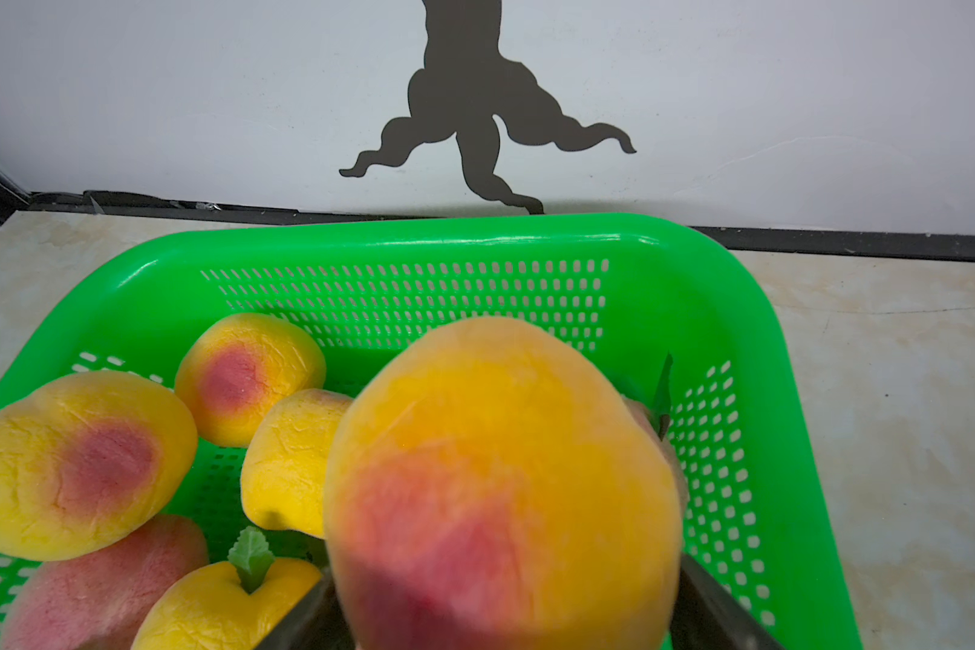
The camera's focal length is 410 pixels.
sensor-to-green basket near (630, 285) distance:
21.4 centimeters
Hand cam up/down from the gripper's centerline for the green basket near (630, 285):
Up
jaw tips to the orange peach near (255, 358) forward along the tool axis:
13.6 centimeters
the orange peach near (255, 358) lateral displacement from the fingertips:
Left 14.3 centimeters
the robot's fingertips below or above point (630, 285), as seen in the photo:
Below
